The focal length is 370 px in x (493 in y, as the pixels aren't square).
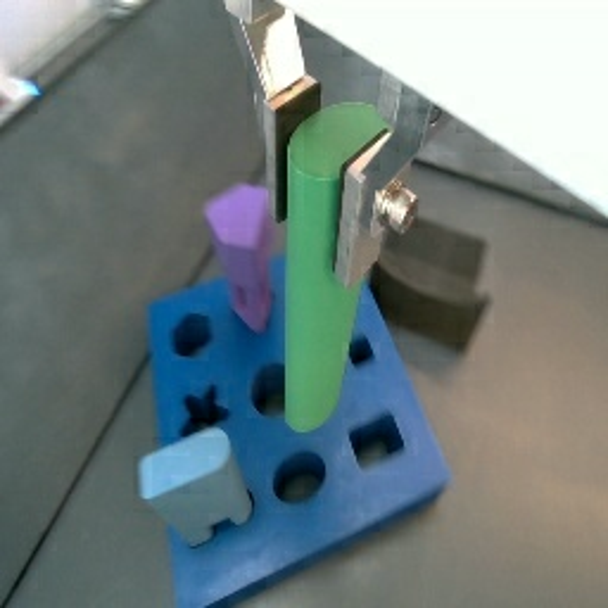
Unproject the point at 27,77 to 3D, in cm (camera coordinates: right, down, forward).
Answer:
(-53.7, -34.3, 73.4)

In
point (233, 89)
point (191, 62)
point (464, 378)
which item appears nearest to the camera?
point (464, 378)

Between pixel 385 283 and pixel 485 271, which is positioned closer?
pixel 385 283

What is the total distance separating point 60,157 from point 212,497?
1.035 feet

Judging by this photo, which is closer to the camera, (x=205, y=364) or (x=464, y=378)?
(x=205, y=364)

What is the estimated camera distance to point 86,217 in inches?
15.45

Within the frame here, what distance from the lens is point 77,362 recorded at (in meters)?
0.37

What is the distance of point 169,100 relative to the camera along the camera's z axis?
472mm

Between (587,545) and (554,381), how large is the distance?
0.402ft

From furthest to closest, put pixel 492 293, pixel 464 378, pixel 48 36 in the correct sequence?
pixel 48 36, pixel 492 293, pixel 464 378

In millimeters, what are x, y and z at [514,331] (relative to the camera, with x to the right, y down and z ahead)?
(251, 21, 426)

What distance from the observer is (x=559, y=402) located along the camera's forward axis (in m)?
0.39

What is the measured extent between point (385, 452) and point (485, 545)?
0.337 feet

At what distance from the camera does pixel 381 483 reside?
0.31m

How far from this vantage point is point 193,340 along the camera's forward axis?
41.6cm

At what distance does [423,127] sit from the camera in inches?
3.85

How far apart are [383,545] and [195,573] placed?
0.533ft

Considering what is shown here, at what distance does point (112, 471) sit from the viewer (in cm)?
36.9

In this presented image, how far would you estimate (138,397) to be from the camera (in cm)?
40.4

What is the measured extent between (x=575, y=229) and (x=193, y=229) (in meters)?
0.51

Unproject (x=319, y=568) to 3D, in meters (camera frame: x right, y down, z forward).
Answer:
(0.020, 0.173, 0.324)

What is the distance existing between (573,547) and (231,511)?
0.30 m

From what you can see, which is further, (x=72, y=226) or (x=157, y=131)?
(x=157, y=131)
